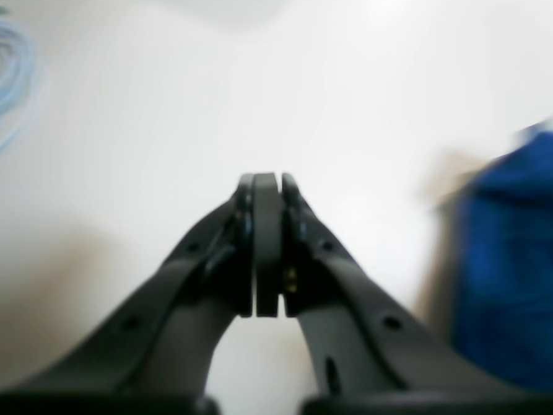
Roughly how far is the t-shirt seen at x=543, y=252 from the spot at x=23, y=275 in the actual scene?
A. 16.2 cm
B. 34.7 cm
B
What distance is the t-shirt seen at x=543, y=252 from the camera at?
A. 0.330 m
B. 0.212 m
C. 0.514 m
B
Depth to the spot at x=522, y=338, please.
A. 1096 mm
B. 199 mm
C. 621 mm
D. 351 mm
B
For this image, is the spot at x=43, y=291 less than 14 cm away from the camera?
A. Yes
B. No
B
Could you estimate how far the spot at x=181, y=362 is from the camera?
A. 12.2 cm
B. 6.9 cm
B
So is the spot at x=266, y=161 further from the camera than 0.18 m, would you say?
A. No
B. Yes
B
